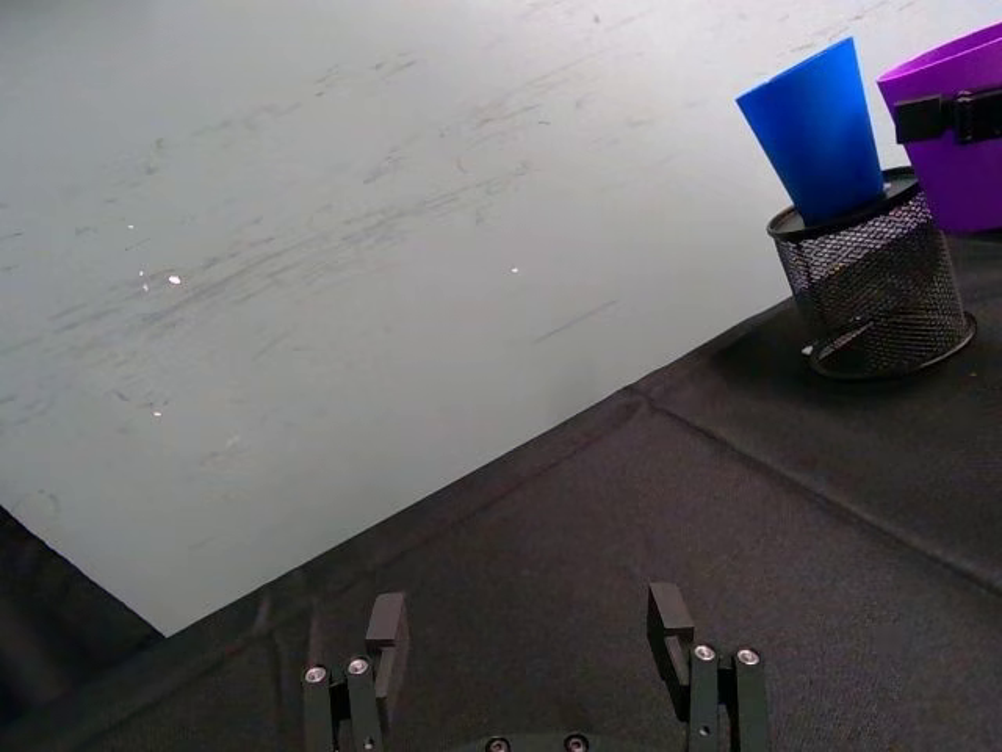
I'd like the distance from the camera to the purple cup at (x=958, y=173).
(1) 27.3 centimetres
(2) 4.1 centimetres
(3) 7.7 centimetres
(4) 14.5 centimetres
1
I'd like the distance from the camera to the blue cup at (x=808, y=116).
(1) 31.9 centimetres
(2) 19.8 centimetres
1
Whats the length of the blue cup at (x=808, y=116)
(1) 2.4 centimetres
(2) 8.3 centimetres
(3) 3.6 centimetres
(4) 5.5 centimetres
2
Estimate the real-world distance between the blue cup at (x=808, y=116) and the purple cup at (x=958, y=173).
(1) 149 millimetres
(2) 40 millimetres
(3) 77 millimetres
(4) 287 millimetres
3
